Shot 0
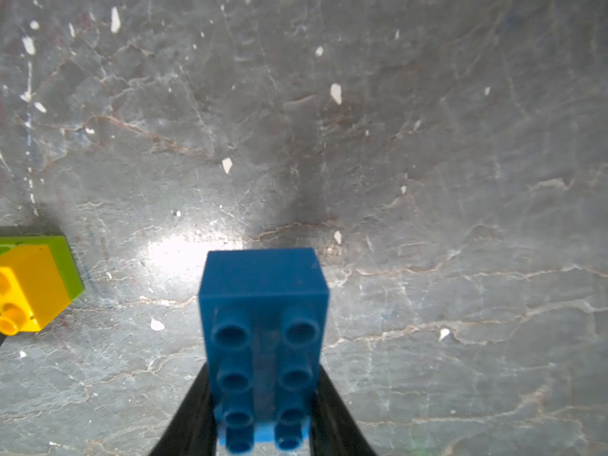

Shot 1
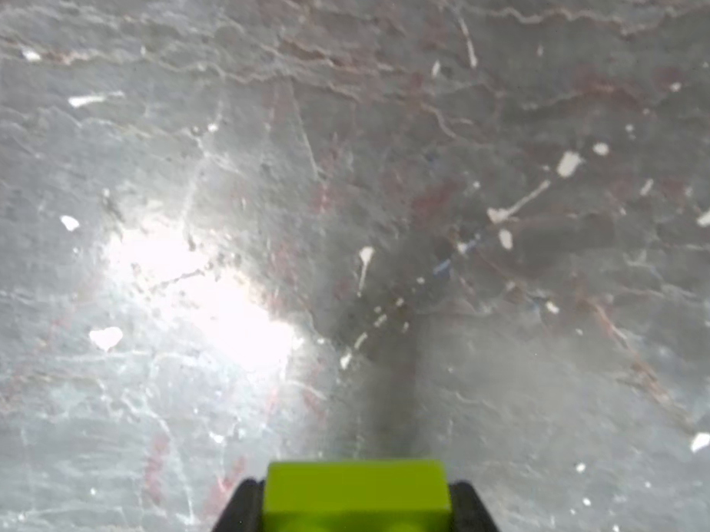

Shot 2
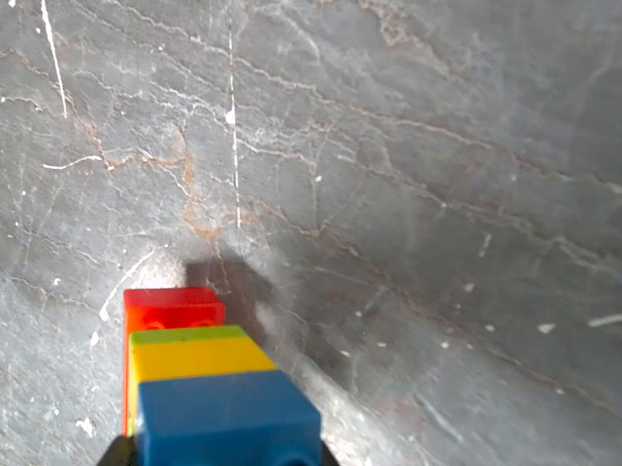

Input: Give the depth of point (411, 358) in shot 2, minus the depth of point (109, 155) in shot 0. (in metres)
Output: 0.036 m
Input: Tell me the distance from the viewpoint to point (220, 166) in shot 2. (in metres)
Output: 0.144 m
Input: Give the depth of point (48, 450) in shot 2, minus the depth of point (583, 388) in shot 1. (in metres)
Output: 0.047 m
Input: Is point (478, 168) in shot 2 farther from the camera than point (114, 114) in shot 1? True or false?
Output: True
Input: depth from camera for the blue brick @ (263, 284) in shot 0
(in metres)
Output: 0.062 m
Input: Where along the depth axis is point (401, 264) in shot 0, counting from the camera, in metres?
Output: 0.131 m
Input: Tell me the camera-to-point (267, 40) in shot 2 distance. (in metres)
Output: 0.135 m
